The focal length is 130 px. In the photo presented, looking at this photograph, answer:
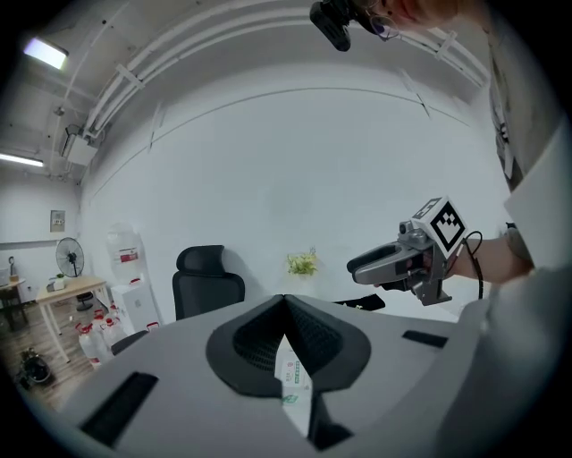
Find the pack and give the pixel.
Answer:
(292,385)

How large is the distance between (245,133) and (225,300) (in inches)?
38.78

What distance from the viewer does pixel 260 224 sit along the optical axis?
733mm

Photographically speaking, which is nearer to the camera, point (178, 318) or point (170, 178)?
point (178, 318)

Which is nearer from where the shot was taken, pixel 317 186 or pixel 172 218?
pixel 317 186

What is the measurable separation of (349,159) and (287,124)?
424mm

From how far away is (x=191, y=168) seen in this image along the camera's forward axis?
30.87 inches

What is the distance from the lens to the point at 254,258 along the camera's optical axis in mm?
743

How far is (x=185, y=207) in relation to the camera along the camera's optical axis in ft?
2.610

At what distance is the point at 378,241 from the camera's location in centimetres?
65.9

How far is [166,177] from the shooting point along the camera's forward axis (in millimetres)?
818

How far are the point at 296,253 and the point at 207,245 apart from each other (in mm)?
538

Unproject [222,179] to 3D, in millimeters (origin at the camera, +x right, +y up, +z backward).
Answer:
(-388, 309, -756)

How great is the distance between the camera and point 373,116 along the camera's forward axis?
0.632m

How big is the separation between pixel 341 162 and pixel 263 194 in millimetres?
475

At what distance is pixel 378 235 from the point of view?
658 millimetres

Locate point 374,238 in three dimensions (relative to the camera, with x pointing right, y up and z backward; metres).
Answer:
(0.487, -0.048, -0.662)

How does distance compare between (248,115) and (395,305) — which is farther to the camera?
(248,115)
